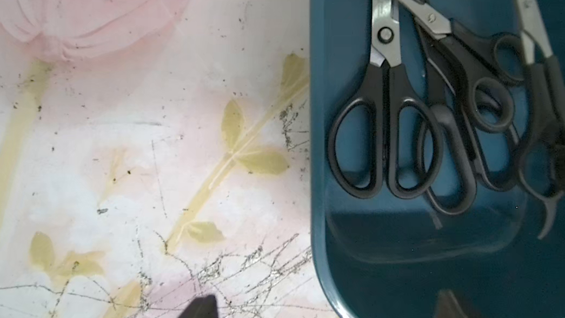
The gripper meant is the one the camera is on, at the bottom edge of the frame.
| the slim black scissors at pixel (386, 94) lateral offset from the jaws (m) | 0.035 right |
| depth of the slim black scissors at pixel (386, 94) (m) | 0.223 |
